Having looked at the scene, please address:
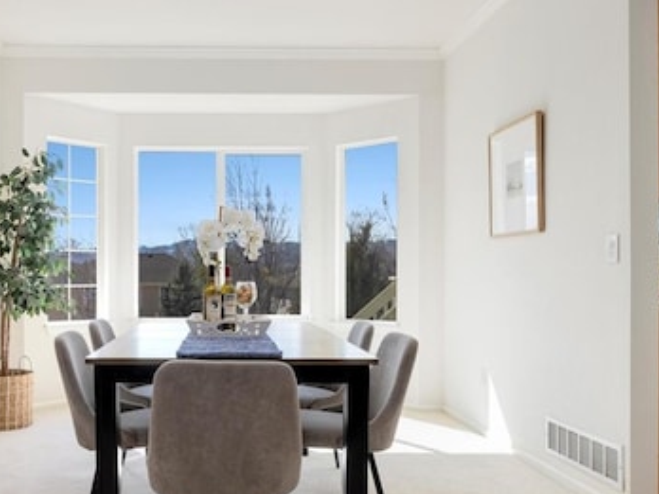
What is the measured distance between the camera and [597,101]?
11.1ft

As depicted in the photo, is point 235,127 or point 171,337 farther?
point 235,127

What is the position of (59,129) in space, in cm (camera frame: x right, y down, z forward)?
(-218, -95, 523)

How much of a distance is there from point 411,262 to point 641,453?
8.68 feet

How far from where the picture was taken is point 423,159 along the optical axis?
5.47 meters

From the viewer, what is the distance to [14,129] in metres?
4.88

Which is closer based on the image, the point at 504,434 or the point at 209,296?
the point at 209,296

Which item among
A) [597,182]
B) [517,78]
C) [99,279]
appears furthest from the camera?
[99,279]

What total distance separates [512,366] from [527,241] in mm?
761

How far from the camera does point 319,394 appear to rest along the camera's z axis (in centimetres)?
315

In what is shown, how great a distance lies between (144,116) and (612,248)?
400cm

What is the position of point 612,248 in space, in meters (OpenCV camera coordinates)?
(1.22, 0.01, 3.23)

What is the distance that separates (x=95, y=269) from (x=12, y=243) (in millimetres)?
1236

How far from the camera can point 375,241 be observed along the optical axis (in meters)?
5.89

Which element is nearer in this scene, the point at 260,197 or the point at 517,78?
the point at 517,78

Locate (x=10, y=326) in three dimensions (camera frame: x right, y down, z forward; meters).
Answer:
(-2.36, 0.59, 4.69)

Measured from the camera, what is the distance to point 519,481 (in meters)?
3.59

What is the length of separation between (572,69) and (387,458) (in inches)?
88.9

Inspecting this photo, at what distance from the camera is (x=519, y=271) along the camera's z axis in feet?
13.6

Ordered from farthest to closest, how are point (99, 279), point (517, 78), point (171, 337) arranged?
point (99, 279), point (517, 78), point (171, 337)

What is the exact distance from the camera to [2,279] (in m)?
4.12

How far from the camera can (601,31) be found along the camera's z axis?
337cm

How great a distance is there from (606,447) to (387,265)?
2.80m
